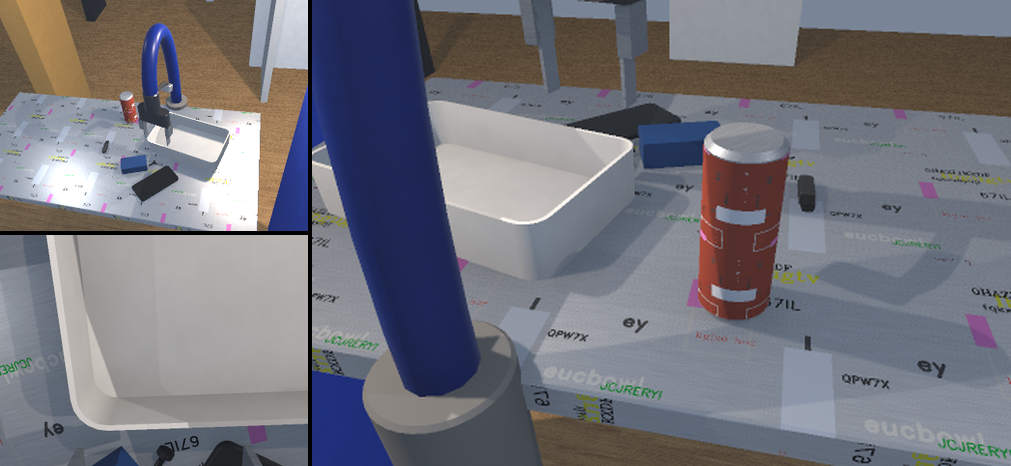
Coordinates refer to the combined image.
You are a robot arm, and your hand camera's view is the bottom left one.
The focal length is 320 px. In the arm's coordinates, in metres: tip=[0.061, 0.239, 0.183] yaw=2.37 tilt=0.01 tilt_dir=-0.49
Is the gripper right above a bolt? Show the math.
Bolt: at (163, 455)
Where the gripper would land: (163, 403)
Offset right in the image ≈ -0.001 m
Offset up in the image ≈ -0.039 m
Image right, in the arm's axes = (cos(yaw), sin(yaw)) = (cos(2.37), sin(2.37)) = (-0.717, 0.697)
Image up, in the arm's axes = (-sin(yaw), cos(yaw)) = (-0.697, -0.717)
Move = offset right * image right + offset up * image up = -0.001 * (-0.717, 0.697) + (-0.039) * (-0.697, -0.717) = (0.028, 0.027) m
New position = tip + move = (0.061, 0.239) + (0.028, 0.027) = (0.089, 0.266) m
Length of the move = sqrt(0.028^2 + 0.027^2) = 0.039 m
Lined up (within 0.02 m)? 0.039 >= 0.02, so no
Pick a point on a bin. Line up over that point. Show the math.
Bin: at (218, 297)
Where the gripper would land: (163, 403)
Offset right in the image ≈ 0.039 m
Offset up in the image ≈ 0.080 m
Image right, in the arm's axes = (cos(yaw), sin(yaw)) = (cos(2.37), sin(2.37)) = (-0.717, 0.697)
Image up, in the arm's axes = (-sin(yaw), cos(yaw)) = (-0.697, -0.717)
Move = offset right * image right + offset up * image up = 0.039 * (-0.717, 0.697) + 0.080 * (-0.697, -0.717) = (-0.084, -0.030) m
New position = tip + move = (0.061, 0.239) + (-0.084, -0.030) = (-0.023, 0.209) m
Length of the move = sqrt((-0.084)^2 + (-0.030)^2) = 0.089 m
Lined up already (within 0.02 m)? 0.089 >= 0.02, so no
